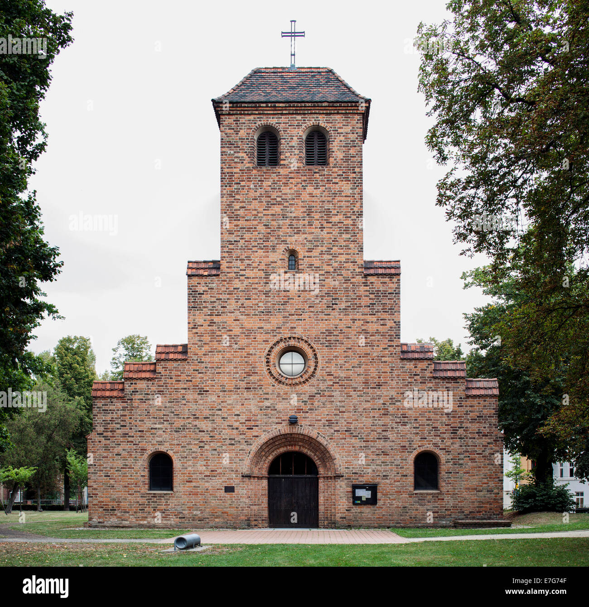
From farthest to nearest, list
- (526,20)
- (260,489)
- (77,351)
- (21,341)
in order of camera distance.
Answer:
(77,351)
(260,489)
(21,341)
(526,20)

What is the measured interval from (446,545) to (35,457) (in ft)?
95.2

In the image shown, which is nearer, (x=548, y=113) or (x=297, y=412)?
(x=548, y=113)

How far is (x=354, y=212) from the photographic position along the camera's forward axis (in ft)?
69.1

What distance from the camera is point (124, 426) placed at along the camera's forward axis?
66.1 feet

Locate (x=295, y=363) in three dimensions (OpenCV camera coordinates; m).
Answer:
(0.02, 2.00, 20.59)

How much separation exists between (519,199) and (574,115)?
3175 millimetres

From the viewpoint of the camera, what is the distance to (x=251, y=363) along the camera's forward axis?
66.9 feet

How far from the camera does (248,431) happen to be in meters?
20.0

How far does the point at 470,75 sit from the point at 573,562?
10.9m

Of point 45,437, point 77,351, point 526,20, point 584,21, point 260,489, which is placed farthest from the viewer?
point 77,351

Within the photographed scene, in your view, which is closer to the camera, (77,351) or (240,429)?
(240,429)

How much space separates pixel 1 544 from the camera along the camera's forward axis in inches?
590

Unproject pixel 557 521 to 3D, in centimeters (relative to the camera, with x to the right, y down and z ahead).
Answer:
(946, 786, 2250)

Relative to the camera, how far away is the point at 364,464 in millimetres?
19828

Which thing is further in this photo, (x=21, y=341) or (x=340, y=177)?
(x=340, y=177)

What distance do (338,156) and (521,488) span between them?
1583 centimetres

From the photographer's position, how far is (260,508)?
1978 cm

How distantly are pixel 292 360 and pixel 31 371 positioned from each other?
8040 millimetres

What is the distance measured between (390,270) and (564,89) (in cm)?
1000

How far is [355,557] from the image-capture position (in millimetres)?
13008

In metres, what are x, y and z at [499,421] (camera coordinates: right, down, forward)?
(8.78, 5.06, 26.75)

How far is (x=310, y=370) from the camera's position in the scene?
66.5ft
